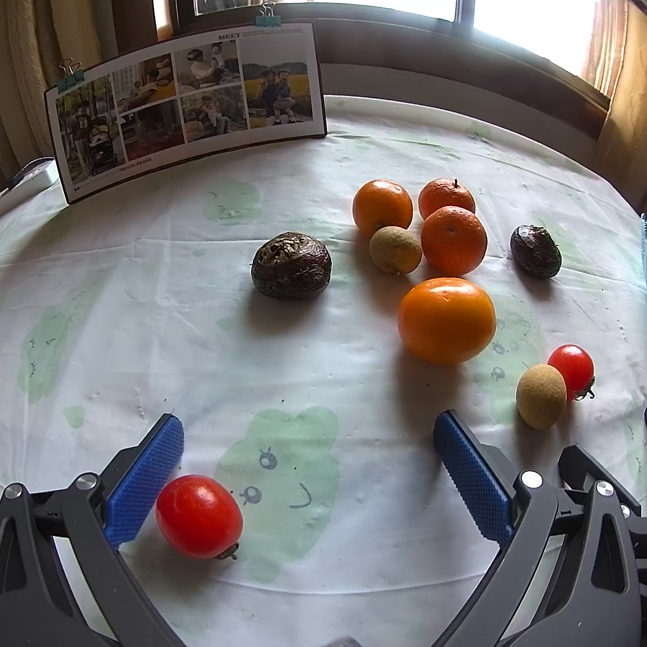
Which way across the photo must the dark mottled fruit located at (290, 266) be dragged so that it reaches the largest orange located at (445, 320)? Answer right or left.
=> Right
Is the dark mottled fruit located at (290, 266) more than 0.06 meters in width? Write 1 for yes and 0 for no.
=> 0
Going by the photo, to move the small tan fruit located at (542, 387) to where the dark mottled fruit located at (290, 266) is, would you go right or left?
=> Left
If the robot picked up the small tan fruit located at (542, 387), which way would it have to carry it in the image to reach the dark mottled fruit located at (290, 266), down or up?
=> Up
